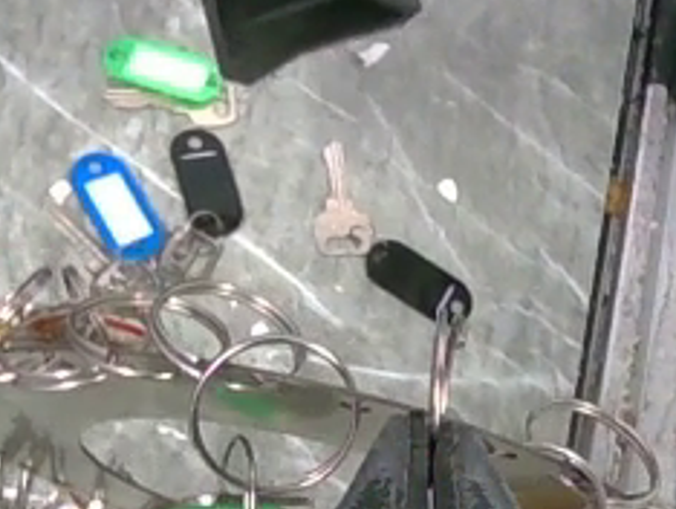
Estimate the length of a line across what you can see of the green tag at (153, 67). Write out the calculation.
True size: about 5.0 cm
Endpoints: (104, 53), (223, 88)
Size in pixels = sqrt((223 - 104)^2 + (88 - 53)^2) = 124 px
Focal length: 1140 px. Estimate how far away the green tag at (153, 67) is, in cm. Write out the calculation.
Distance from the camera = focal length * true size / size in pixels = 1140 * 5.0 / 124 = 46.0 cm
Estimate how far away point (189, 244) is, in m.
0.445
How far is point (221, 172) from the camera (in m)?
0.459
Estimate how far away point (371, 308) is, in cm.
46.2
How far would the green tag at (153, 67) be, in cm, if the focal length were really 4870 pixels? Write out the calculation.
Distance from the camera = focal length * true size / size in pixels = 4870 * 5.0 / 124 = 196.4 cm
